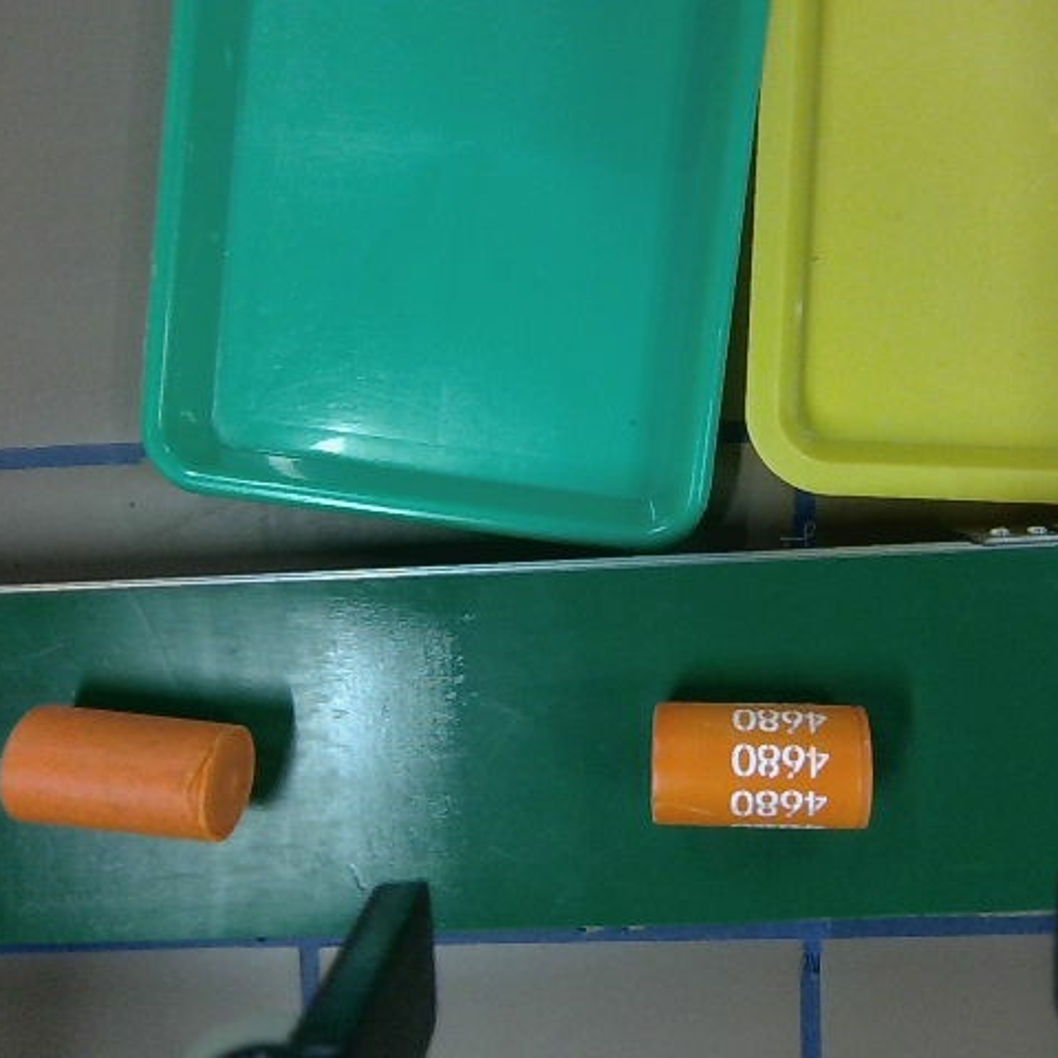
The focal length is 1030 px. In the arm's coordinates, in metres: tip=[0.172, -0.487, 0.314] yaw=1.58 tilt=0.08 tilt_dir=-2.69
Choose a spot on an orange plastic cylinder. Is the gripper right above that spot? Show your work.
Orange plastic cylinder: at (732, 765)
Going straight down, the gripper lands at: (717, 652)
Gap right in the image ≈ 0.005 m
Gap up in the image ≈ -0.039 m
Image right, in the arm's axes = (cos(yaw), sin(yaw)) = (cos(1.58), sin(1.58)) = (-0.009, 1.000)
Image up, in the arm's axes = (-sin(yaw), cos(yaw)) = (-1.000, -0.009)
Move = gap right × image right + gap up × image up = 0.005 × (-0.009, 1.000) + (-0.039) × (-1.000, -0.009) = (0.039, 0.005) m
Goal = tip + move = (0.172, -0.487) + (0.039, 0.005) = (0.211, -0.482) m
Length of the move = √(0.039² + 0.005²) = 0.039 m
Lined up (within 0.02 m)? 0.039 ≥ 0.02, so no
